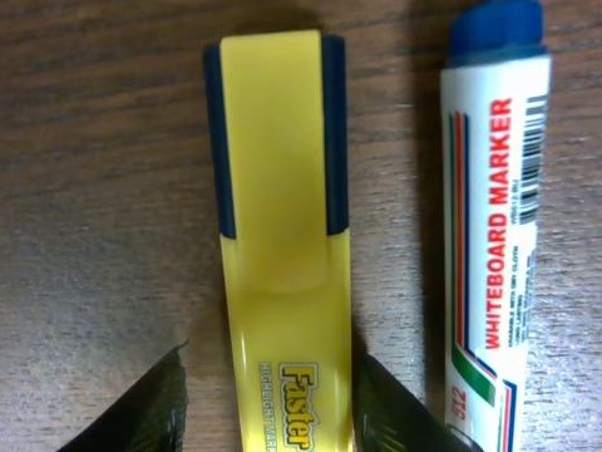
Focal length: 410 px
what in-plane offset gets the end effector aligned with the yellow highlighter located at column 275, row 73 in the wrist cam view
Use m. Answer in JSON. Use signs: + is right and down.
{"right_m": 0.001, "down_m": -0.066}
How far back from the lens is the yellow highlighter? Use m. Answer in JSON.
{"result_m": 0.063}
